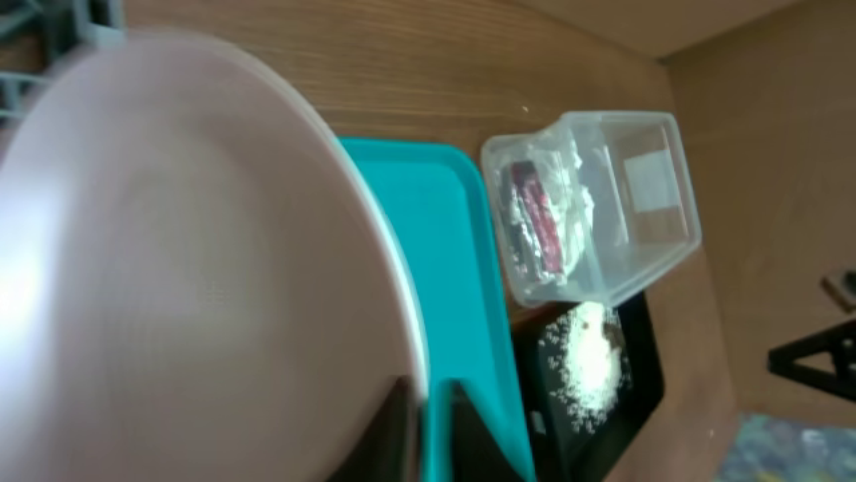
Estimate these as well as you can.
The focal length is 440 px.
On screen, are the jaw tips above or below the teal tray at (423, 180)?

Below

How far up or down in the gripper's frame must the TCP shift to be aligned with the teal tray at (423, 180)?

5.3 centimetres down

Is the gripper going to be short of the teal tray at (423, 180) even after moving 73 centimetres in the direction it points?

No

